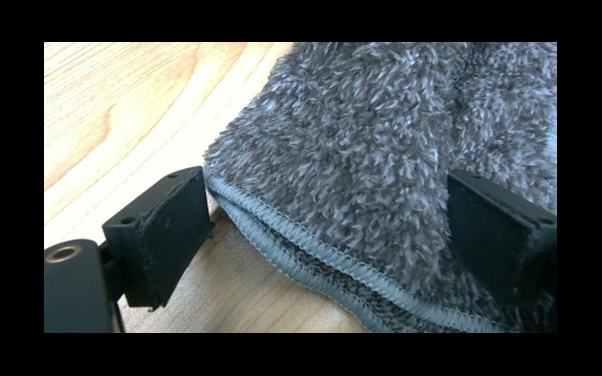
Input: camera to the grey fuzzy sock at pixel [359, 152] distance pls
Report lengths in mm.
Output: 97 mm
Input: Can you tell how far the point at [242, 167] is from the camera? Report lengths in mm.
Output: 87 mm
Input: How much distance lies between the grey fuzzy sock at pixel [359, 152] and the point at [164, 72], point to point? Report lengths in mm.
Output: 105 mm
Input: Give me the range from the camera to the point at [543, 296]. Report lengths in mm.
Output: 67 mm
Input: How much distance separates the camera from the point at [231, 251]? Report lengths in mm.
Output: 108 mm
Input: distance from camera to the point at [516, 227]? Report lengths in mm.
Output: 66 mm
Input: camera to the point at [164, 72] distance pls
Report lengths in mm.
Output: 130 mm
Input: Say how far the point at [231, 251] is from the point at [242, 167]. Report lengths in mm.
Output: 40 mm
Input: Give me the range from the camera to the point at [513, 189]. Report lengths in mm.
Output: 94 mm
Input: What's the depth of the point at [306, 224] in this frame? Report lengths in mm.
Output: 96 mm
